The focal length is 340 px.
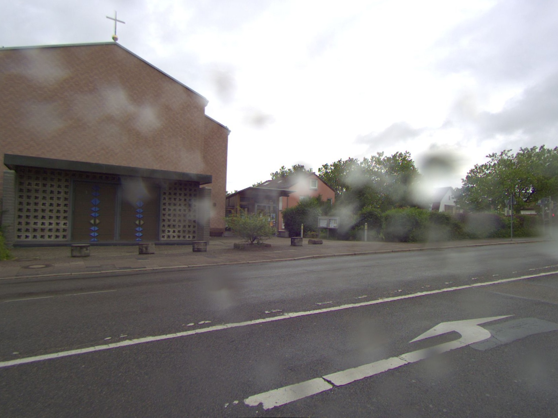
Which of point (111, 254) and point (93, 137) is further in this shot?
point (93, 137)

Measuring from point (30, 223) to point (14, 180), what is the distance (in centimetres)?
203

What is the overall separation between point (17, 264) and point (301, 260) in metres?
8.58

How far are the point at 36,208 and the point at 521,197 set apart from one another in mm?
59516

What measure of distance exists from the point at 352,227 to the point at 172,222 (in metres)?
13.2

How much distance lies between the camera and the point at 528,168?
48886 mm

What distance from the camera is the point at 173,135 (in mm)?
23820

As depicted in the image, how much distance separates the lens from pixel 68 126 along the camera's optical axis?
2037 centimetres

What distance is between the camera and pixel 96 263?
1045 cm

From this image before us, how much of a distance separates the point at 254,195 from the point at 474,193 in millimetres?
37774

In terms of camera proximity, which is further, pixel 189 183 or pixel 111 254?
pixel 189 183

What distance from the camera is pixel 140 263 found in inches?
426

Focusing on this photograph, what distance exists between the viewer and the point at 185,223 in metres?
20.5

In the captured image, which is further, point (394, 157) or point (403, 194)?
point (394, 157)

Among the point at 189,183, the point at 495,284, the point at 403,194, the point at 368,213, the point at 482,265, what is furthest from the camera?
the point at 403,194

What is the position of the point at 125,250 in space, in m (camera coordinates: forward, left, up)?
(14.30, 6.42, -1.67)

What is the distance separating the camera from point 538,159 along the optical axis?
51.1 metres

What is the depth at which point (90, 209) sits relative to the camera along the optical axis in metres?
17.8

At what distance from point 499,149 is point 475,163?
409 centimetres

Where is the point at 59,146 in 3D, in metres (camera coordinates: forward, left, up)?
(20.09, 12.88, 3.53)

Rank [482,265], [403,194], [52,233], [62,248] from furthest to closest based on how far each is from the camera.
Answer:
[403,194] → [52,233] → [62,248] → [482,265]

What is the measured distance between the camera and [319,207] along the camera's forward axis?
31714 mm

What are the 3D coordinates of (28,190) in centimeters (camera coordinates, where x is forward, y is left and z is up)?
(1632, 1197, 83)
